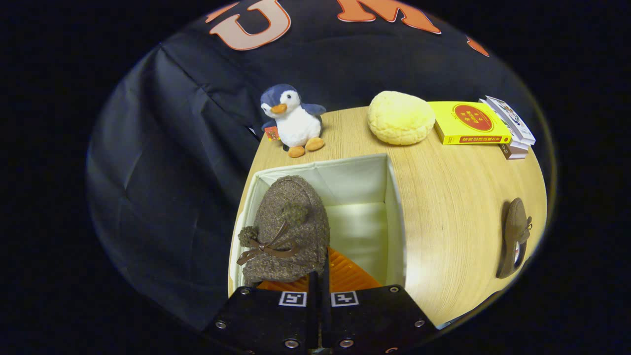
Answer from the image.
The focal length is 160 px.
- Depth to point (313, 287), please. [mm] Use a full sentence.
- Point (313, 287) sits 81 mm from the camera.
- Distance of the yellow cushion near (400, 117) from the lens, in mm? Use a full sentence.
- The yellow cushion near (400, 117) is at a depth of 292 mm.
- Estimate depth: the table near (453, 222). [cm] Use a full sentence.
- Relative to the camera, the table near (453, 222) sits at a depth of 24.2 cm.
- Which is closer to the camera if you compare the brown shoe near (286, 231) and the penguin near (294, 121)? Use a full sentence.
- Depth-wise, of the brown shoe near (286, 231) and the penguin near (294, 121), the nearer is the brown shoe.
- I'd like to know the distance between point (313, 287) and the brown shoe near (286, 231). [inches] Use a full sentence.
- The distance from point (313, 287) to the brown shoe near (286, 231) is 2.2 in.
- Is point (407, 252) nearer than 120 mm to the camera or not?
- No.
